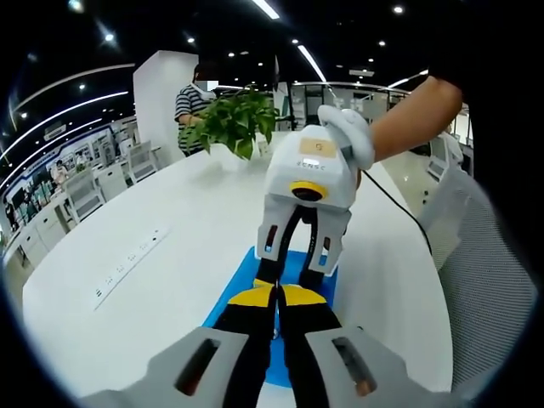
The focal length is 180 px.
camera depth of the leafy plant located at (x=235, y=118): 53.6 cm
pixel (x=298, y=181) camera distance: 11.9 cm
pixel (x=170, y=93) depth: 221.2 cm
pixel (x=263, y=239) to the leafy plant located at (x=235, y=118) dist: 49.8 cm
